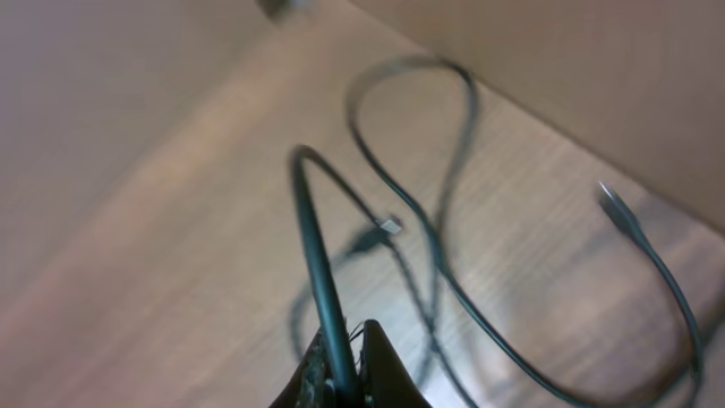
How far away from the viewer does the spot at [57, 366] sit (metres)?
Approximately 0.355 metres.
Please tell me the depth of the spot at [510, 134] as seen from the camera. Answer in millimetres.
Approximately 269 millimetres.
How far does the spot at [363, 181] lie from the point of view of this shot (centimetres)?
Approximately 30.1 centimetres.
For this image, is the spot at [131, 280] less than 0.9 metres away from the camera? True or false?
True.
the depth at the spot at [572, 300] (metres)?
Approximately 0.221 metres.
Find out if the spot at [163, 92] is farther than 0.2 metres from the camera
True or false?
True.
